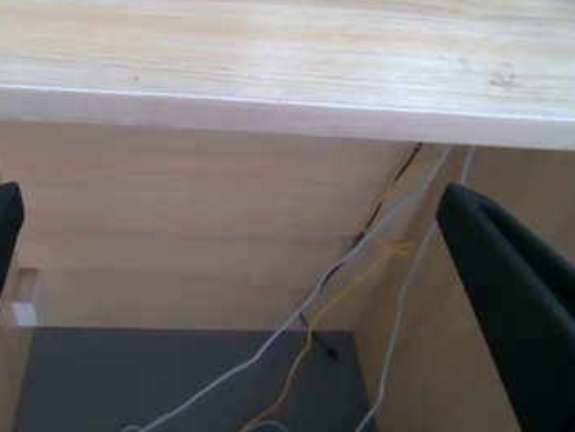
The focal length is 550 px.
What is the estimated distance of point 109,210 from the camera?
0.906 metres

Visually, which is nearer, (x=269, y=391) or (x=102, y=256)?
(x=102, y=256)

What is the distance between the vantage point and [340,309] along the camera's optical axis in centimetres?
121.2

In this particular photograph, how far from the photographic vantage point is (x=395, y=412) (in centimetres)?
109.2

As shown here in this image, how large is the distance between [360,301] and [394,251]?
0.165 m

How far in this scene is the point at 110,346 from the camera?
111.5cm

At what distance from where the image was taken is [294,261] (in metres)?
1.083

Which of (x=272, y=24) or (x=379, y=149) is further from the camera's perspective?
(x=379, y=149)

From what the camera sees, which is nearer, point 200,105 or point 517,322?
point 517,322

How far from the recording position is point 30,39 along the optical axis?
26.2 cm

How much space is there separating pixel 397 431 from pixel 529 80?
91.2cm

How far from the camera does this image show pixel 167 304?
1129 millimetres

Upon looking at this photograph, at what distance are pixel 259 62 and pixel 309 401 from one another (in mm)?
991

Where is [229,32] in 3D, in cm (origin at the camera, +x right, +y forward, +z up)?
(-3.2, 29.6, 9.8)

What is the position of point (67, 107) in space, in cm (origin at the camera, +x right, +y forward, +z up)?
(-10.2, 24.4, 5.1)

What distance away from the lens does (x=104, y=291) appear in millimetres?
1068

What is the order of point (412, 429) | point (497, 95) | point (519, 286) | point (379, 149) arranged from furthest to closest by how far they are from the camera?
point (412, 429) > point (379, 149) > point (497, 95) > point (519, 286)

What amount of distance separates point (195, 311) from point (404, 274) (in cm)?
42.9

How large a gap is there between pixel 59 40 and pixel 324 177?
0.690m

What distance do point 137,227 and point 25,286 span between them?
25.4cm

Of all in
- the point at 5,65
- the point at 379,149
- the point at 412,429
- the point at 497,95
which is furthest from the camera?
the point at 412,429

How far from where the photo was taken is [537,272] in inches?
4.50

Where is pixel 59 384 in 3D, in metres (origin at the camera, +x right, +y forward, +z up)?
(-0.459, 1.045, -0.340)
